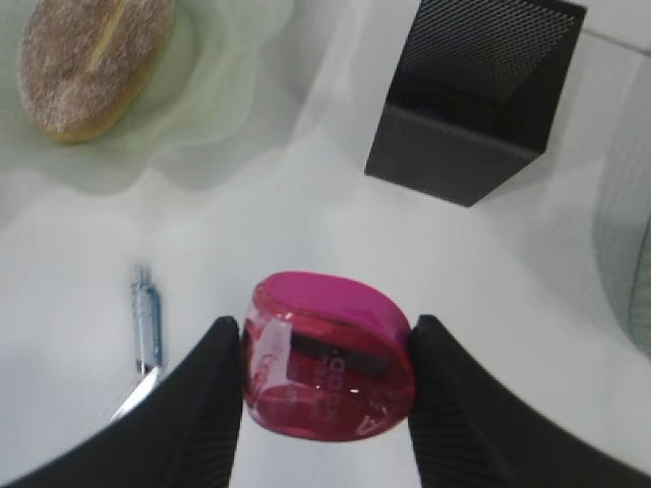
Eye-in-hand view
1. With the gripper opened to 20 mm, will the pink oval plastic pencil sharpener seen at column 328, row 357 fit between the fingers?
No
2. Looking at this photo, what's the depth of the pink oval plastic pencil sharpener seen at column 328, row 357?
105 mm
